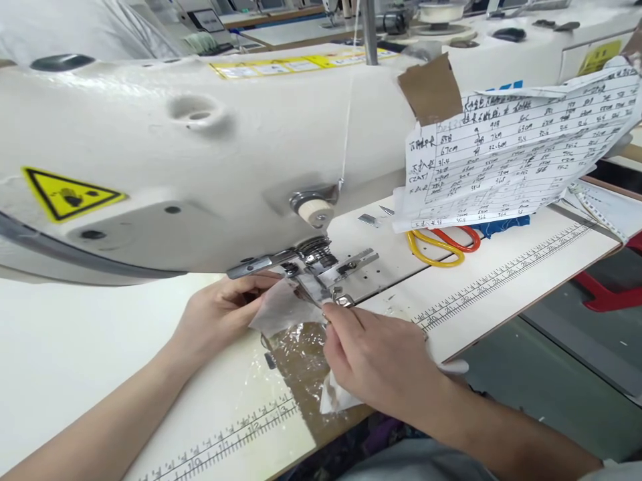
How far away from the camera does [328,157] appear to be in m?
0.10

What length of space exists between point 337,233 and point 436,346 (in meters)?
0.22

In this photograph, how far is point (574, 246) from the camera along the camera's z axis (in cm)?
19.7

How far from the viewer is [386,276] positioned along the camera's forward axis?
25.8 cm

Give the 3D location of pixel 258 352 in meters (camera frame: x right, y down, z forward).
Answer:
(-0.062, 0.160, 0.255)

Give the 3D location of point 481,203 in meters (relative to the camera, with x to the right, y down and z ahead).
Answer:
(0.152, -0.049, 0.169)

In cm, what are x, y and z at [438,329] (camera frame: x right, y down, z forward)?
(12.4, 12.9, 20.3)

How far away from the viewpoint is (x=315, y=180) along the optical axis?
10.3cm

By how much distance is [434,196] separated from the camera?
142 mm

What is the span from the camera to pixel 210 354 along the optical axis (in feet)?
0.77

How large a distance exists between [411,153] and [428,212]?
0.08 m

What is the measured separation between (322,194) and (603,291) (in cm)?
124.0

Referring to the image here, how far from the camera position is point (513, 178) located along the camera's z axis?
0.14 meters

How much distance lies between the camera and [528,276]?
0.20 meters

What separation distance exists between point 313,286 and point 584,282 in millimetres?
1134

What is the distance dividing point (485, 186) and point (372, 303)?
20.3 centimetres

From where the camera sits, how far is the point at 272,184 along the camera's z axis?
100 millimetres
